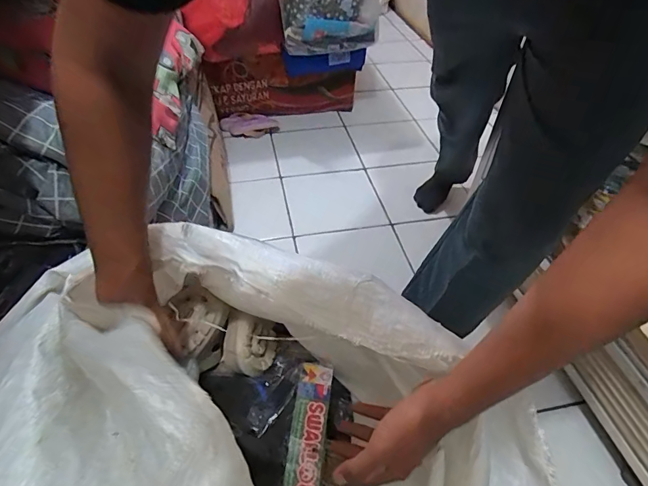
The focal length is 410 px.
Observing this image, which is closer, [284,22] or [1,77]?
[1,77]

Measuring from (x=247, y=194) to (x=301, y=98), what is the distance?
56.5 centimetres

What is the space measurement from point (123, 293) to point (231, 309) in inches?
9.08

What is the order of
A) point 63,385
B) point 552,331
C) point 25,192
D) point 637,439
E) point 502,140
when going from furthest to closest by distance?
point 637,439 → point 25,192 → point 502,140 → point 63,385 → point 552,331

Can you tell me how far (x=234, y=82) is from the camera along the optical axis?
160.5cm

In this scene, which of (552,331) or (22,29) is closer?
(552,331)

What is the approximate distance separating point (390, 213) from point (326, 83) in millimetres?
706

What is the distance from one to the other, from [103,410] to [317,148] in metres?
1.299

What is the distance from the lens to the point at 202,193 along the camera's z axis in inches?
39.45

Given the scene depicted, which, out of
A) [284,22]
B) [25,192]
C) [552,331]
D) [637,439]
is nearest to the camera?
[552,331]

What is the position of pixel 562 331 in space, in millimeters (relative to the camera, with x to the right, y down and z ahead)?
(186, 69, 320)

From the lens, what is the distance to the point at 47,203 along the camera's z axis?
647mm

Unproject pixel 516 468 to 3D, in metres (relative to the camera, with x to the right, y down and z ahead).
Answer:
(0.215, 0.252, 0.457)

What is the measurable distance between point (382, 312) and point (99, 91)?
13.99 inches

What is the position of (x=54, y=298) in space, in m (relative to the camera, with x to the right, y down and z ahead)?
(-0.338, 0.070, 0.513)

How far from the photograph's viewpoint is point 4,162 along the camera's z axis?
0.625m

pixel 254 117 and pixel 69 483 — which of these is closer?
pixel 69 483

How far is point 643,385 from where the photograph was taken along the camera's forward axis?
69.8cm

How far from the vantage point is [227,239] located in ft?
1.603

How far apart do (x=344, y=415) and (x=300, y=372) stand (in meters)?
0.104

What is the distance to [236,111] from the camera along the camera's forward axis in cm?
166.7

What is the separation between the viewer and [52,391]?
1.378 ft

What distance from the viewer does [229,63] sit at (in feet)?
5.057
